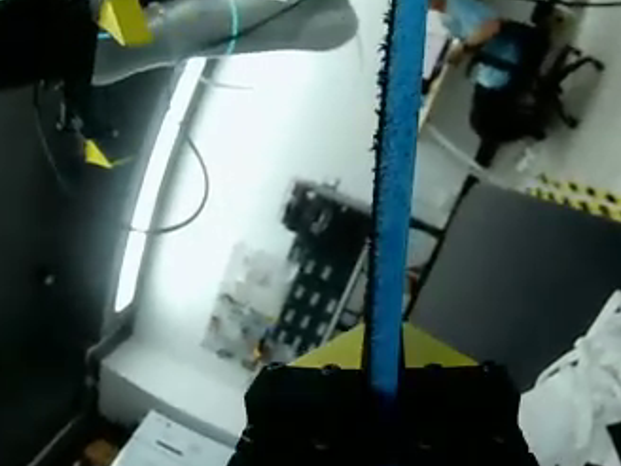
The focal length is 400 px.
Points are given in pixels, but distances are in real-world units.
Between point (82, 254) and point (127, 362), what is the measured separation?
1120 millimetres

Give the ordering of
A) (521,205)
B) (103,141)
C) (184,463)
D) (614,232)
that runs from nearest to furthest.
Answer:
(103,141) < (614,232) < (521,205) < (184,463)

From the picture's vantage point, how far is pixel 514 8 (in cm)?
264.6

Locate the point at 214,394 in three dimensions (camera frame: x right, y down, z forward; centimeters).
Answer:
(-100.0, 162.0, 371.0)

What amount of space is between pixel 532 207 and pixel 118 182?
3.325 meters

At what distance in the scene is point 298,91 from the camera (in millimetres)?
3112

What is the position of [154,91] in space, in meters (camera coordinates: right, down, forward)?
(-1.325, -1.089, 2.970)

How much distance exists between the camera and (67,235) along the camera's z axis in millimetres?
3354

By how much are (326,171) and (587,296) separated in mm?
2945

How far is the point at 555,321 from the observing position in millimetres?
377

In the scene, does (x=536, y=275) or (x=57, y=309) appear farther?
(x=57, y=309)

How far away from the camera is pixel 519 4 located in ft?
8.617

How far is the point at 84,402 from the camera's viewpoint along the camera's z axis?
3.469 m

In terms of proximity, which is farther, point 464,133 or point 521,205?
point 464,133

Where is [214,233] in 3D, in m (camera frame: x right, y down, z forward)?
(-0.855, 0.024, 3.507)

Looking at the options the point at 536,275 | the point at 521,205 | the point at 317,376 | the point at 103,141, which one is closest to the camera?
the point at 317,376

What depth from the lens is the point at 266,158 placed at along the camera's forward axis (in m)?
3.272

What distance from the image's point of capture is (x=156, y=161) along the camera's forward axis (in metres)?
2.967

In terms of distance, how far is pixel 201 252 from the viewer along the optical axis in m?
3.577

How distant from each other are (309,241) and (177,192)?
1380 millimetres

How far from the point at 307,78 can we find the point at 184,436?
3.273 m

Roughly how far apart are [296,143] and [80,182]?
2.029 meters
